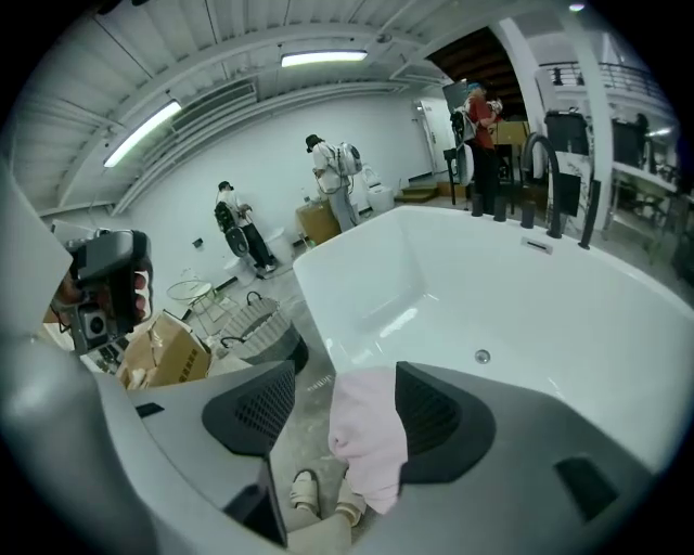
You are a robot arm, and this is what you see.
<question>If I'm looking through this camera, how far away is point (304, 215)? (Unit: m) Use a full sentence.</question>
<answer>The distance from the camera to point (304, 215) is 2.377 m.</answer>
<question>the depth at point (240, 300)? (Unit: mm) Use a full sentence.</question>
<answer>Along the camera's viewing axis, point (240, 300) is 2173 mm out.</answer>
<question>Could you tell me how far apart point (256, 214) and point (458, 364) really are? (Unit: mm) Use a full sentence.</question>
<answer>The estimated distance from point (458, 364) to point (256, 214) is 3438 mm.</answer>
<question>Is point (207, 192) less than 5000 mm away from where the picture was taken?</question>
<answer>Yes</answer>
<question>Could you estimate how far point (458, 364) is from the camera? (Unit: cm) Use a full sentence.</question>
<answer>Point (458, 364) is at a depth of 55.6 cm.</answer>
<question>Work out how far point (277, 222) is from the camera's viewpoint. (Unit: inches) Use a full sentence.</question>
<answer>From the lens, point (277, 222) is about 116.2 in away.</answer>
